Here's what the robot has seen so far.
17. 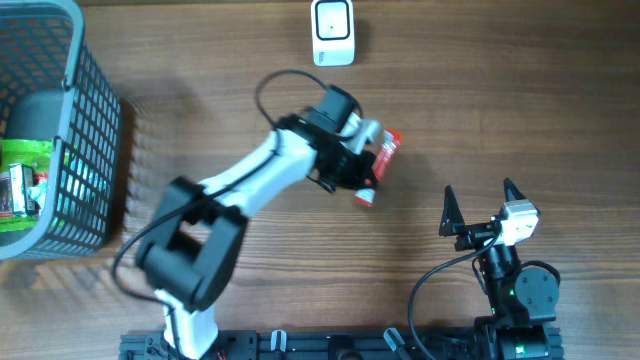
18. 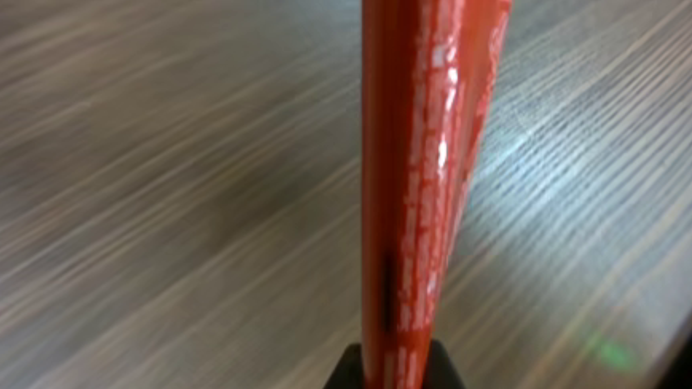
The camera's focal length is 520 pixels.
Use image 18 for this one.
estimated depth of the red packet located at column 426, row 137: 55 millimetres
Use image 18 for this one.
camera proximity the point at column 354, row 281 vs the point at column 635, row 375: The point at column 354, row 281
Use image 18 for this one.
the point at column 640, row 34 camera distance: 221 millimetres
